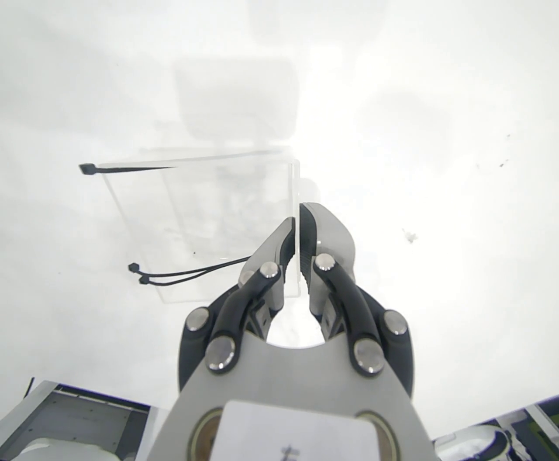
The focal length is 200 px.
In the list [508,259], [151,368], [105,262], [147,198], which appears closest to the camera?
[147,198]

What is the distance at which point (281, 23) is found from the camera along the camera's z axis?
0.101m

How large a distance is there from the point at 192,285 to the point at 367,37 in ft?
0.721

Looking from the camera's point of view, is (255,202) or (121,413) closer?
(255,202)

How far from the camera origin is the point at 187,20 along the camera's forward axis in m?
0.099

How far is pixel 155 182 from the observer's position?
133 mm

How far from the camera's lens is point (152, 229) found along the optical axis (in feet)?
0.488

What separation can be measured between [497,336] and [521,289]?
0.077 meters

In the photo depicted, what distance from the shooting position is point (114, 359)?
217 mm

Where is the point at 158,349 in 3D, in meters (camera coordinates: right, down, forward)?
(-0.151, 0.147, 0.213)

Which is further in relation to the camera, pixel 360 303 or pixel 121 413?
pixel 121 413

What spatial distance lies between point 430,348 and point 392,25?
0.316 meters

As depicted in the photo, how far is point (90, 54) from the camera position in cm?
10.2

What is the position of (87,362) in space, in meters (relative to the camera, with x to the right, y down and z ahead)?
(-0.235, 0.165, 0.217)

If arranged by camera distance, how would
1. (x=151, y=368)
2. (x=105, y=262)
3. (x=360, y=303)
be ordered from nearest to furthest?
(x=360, y=303) < (x=105, y=262) < (x=151, y=368)

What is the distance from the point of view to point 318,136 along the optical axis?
126 millimetres

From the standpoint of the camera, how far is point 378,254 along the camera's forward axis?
170mm

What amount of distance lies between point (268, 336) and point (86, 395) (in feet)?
1.838

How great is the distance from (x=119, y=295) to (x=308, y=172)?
20.1cm

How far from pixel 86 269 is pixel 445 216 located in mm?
298

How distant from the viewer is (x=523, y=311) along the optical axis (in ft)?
0.693

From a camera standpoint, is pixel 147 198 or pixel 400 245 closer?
pixel 147 198

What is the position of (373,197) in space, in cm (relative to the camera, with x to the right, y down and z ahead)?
(5.8, -1.4, 14.6)
